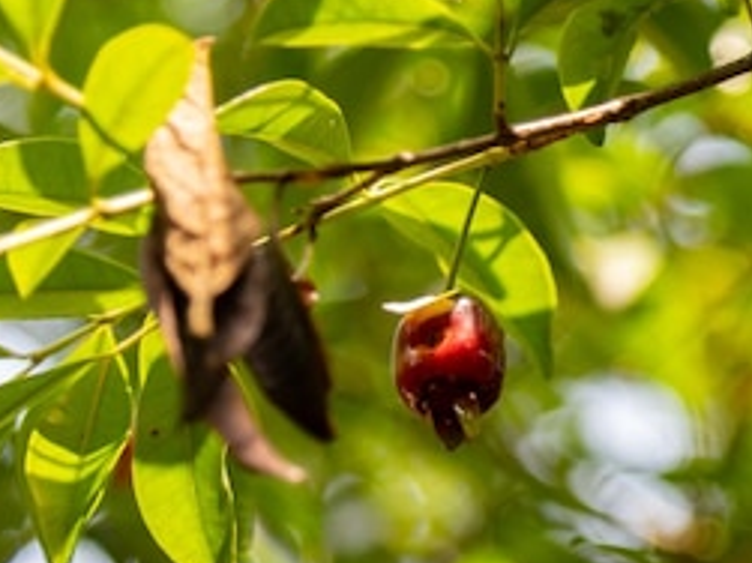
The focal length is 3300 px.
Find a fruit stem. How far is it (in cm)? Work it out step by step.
Location: (462, 235)
Edges: (447, 291), (483, 172)
Apparent size = √((483 − 447)² + (291 − 172)²) = 124 px
Physical size ≈ 1.7 cm
Depth = focal length × physical size ÷ apparent size = 3300 × 1.7 ÷ 124 = 45.2 cm
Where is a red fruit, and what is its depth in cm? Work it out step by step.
Location: (450, 363)
Edges: (447, 294), (450, 447)
Apparent size = √((450 − 447)² + (447 − 294)²) = 153 px
Physical size ≈ 2.1 cm
Depth = focal length × physical size ÷ apparent size = 3300 × 2.1 ÷ 153 = 45.3 cm
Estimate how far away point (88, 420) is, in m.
0.445
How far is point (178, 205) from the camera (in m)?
0.378
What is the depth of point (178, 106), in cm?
39.3
